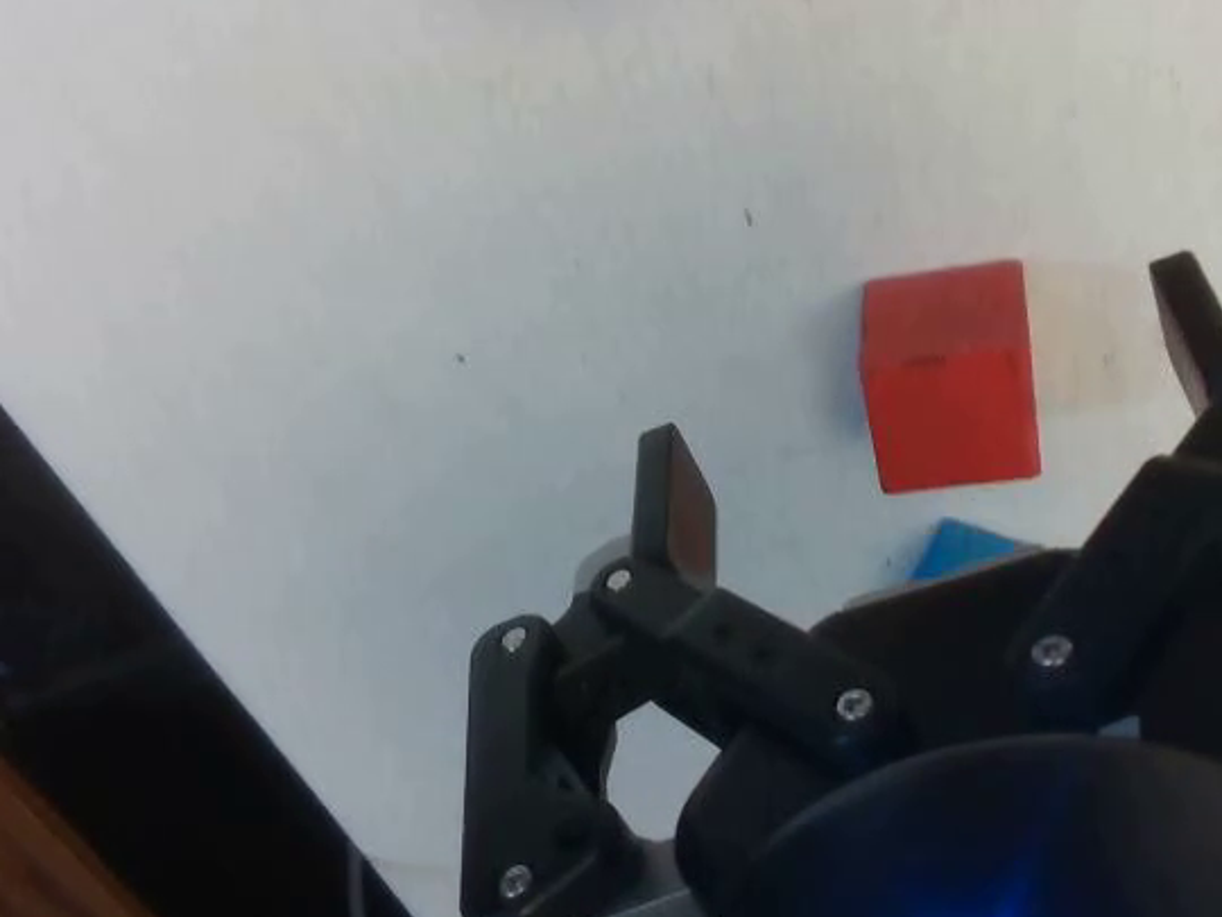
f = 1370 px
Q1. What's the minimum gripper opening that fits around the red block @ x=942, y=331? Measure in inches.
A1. 1.8 inches

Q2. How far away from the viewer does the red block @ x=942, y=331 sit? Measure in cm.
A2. 39.8 centimeters

